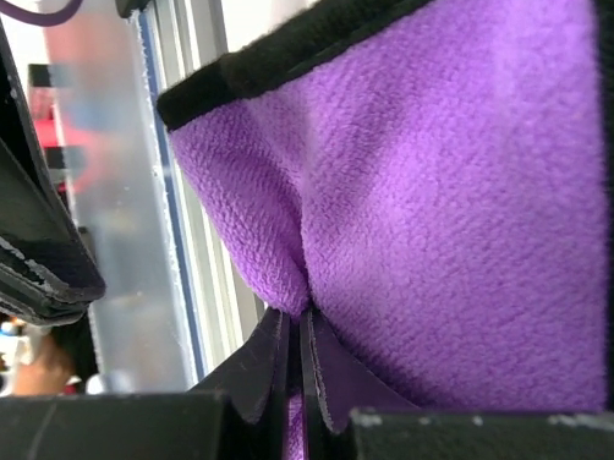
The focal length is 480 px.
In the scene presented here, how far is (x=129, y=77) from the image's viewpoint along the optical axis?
306mm

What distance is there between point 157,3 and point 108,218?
23.9 cm

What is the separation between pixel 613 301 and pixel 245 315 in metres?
0.162

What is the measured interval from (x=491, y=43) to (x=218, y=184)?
2.88 inches

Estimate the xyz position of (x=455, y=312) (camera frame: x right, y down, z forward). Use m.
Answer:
(0.028, 0.016, 0.090)

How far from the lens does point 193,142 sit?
0.123 meters

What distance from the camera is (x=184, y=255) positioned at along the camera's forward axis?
0.872 ft

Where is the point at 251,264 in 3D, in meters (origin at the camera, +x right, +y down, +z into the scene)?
(-0.015, 0.009, 0.129)

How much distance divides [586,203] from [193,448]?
6.0 centimetres

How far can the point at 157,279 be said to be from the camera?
316mm

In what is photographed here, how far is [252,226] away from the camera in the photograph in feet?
0.413

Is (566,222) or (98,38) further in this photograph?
(98,38)

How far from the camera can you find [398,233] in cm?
9.9

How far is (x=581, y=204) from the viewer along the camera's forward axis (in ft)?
0.217

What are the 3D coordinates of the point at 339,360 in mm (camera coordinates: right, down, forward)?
(6, 26, 95)

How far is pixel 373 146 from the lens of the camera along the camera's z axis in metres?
0.098

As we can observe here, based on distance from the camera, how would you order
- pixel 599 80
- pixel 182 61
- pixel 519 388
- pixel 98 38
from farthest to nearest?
1. pixel 98 38
2. pixel 182 61
3. pixel 519 388
4. pixel 599 80

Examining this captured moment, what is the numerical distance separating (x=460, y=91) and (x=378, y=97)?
1.6 centimetres

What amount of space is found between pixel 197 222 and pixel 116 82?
0.508 ft

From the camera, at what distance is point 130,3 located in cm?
25.4

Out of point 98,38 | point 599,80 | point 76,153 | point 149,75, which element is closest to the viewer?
point 599,80

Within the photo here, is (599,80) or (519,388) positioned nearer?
(599,80)

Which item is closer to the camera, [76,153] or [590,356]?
[590,356]
